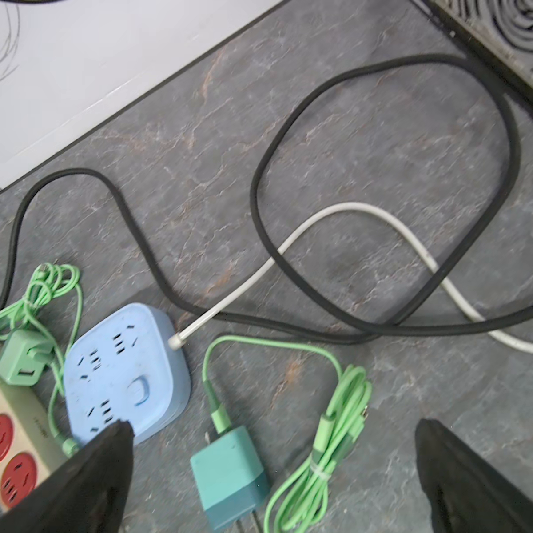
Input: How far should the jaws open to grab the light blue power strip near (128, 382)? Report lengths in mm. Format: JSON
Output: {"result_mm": 106}
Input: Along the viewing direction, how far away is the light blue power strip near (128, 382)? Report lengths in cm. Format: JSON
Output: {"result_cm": 23.8}
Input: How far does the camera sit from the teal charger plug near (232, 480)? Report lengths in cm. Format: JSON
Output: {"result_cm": 19.9}
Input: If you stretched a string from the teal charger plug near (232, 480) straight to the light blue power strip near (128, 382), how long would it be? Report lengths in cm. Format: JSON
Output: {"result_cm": 10.7}
